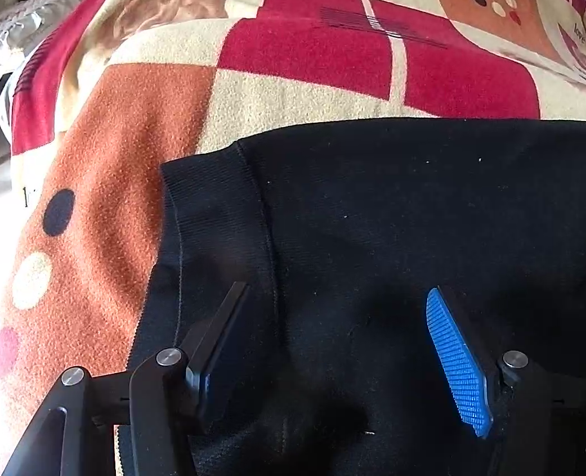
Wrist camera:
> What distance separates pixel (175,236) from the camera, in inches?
7.2 inches.
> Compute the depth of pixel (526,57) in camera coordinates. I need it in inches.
I'd say 13.9 inches.
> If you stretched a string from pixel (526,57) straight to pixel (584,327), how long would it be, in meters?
I'd say 0.406 meters.
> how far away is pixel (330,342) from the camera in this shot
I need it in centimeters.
Looks like 15.0 centimeters.
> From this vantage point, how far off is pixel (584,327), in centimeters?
Estimated at 14.2 centimeters.
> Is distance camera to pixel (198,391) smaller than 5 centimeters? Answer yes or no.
no
